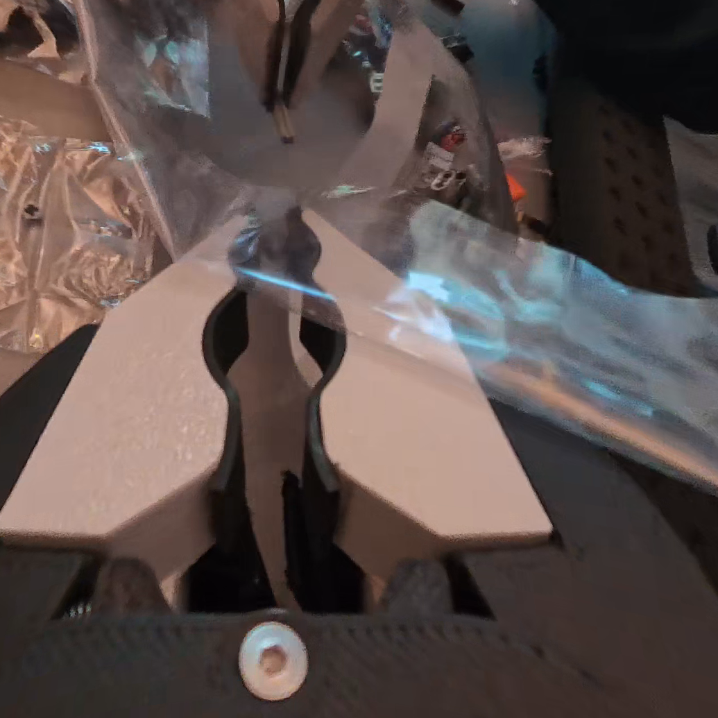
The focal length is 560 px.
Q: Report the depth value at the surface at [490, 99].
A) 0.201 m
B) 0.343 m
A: B
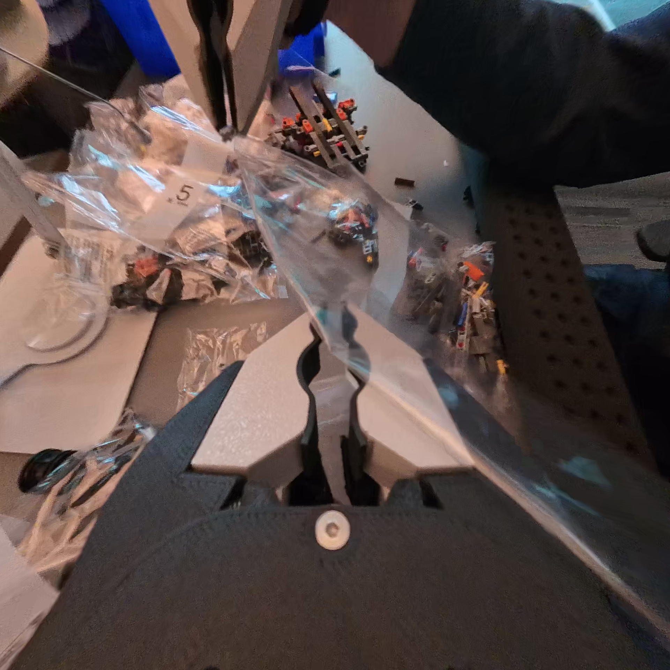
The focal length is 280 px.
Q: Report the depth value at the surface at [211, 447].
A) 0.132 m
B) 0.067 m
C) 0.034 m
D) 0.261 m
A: B
